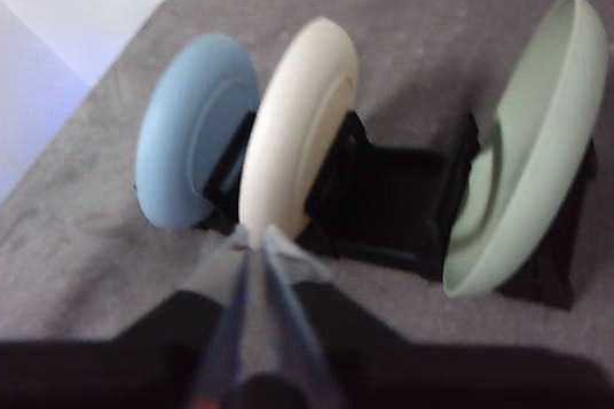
approx. length of the blue plate ... 18.7 centimeters
estimated depth of the rack ... 45.9 centimeters
